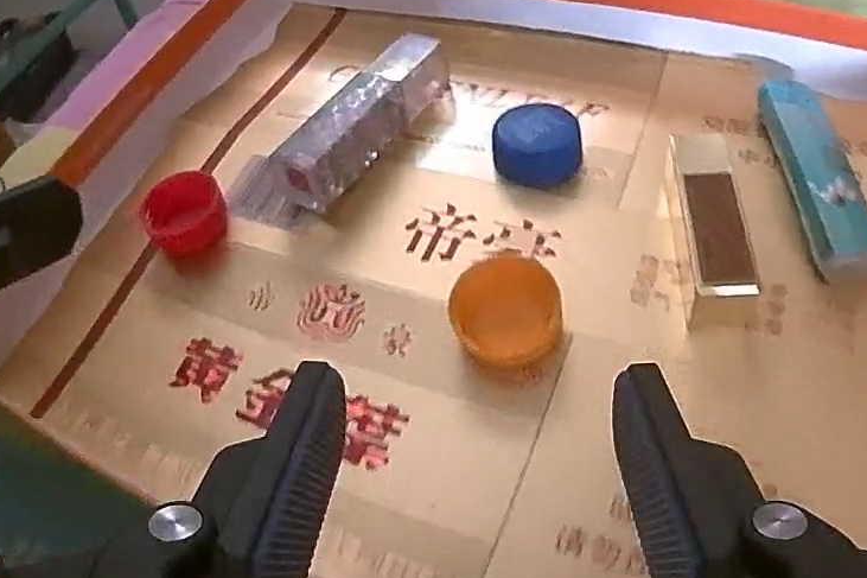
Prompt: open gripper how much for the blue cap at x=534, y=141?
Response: 3 centimeters

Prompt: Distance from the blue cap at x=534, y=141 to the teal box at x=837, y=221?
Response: 10 centimeters

